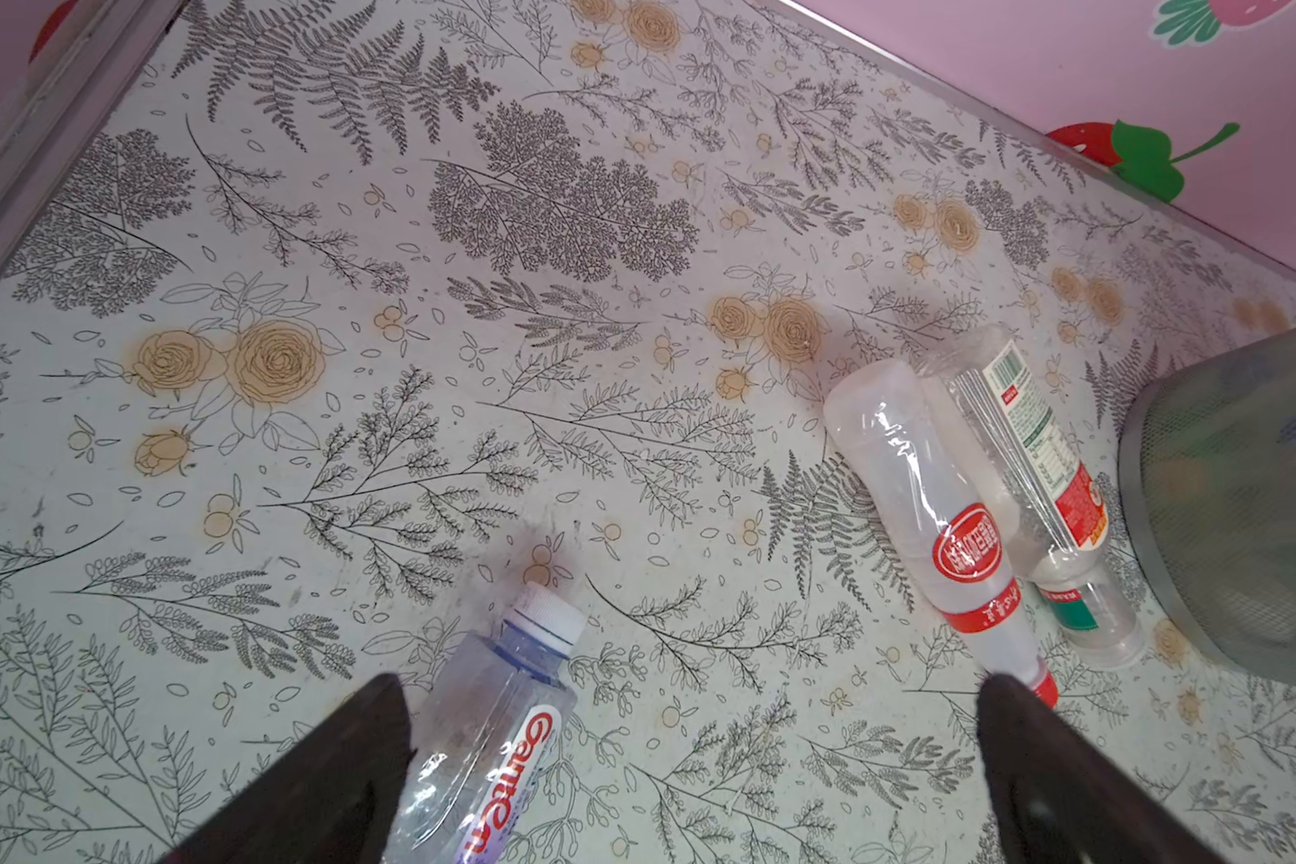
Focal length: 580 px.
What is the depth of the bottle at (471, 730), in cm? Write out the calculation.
Actual size ≈ 5.3 cm
Edges: (421, 706), (541, 763)
Apparent size = √((541 - 421)² + (763 - 706)²) = 133 px
Depth = focal length · actual size / apparent size = 580 · 5.3 / 133 = 23.1 cm
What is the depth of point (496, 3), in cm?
37.0
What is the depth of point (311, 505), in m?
0.270
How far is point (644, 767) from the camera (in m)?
0.285
